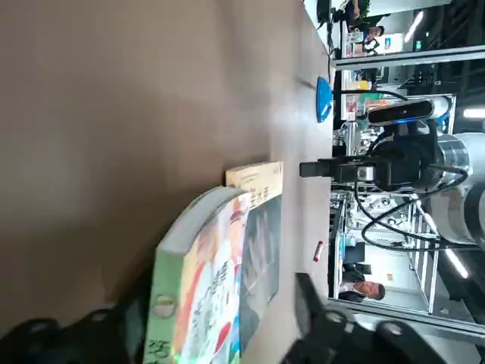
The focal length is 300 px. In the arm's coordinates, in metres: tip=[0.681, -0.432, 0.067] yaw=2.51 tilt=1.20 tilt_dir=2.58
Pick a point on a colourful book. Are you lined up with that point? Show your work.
Colourful book: at (261, 180)
Spot straight below the gripper: (199, 277)
Error right in the picture ~ 0.217 m
Error up in the picture ~ 0.045 m
Picture right, in the arm's axes = (cos(yaw), sin(yaw)) = (cos(2.51), sin(2.51)) = (-0.807, 0.590)
Picture up, in the arm's axes = (-sin(yaw), cos(yaw)) = (-0.590, -0.807)
Move = error right * picture right + error up * picture up = 0.217 * (-0.807, 0.590) + 0.045 * (-0.590, -0.807) = (-0.202, 0.092) m
Goal = tip + move = (0.681, -0.432) + (-0.202, 0.092) = (0.479, -0.340) m
Length of the move = sqrt((-0.202)**2 + 0.092**2) = 0.222 m
Lined up (within 0.02 m)? 0.222 >= 0.02, so no
